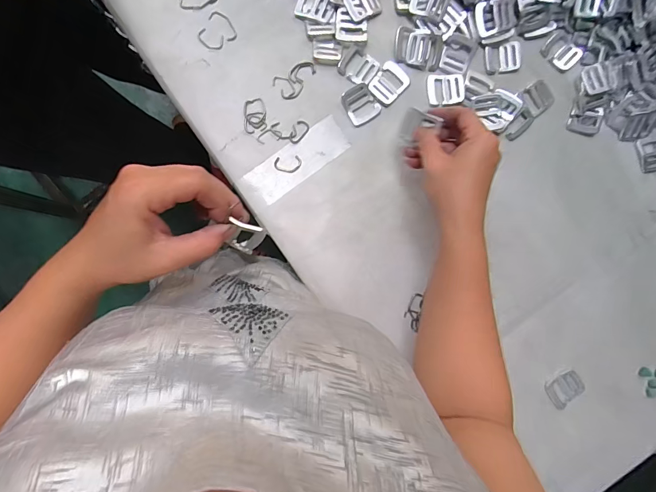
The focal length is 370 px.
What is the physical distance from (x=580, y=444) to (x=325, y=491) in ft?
1.557

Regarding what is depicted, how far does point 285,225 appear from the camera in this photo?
0.442 meters

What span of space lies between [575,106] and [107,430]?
0.588 meters

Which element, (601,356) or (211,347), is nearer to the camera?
(211,347)

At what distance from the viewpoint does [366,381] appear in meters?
0.220

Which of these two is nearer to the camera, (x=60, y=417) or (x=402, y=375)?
(x=60, y=417)

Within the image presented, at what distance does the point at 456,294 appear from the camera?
1.198 ft

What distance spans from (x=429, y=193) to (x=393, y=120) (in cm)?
13.6

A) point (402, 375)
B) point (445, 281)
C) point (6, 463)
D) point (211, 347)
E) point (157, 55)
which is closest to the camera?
point (6, 463)

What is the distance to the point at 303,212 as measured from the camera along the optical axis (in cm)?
44.4

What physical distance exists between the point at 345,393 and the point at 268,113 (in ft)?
1.117

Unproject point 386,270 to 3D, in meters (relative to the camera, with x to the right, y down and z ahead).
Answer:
(0.070, 0.030, 0.466)

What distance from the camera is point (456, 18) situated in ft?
1.523

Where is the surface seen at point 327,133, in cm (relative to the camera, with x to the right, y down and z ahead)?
(-0.2, -13.5, 44.9)

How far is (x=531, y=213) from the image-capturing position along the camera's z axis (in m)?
0.496

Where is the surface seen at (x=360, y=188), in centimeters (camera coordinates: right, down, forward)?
(3.8, -7.0, 45.5)

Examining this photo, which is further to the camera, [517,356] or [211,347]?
[517,356]

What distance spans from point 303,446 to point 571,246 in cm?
46.1

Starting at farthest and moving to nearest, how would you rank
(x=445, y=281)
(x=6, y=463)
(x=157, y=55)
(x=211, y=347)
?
(x=157, y=55)
(x=445, y=281)
(x=211, y=347)
(x=6, y=463)

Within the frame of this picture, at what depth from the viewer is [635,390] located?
1.710ft

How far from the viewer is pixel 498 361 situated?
34.2 centimetres

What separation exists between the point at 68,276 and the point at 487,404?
1.125 feet

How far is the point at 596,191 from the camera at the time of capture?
0.511 meters
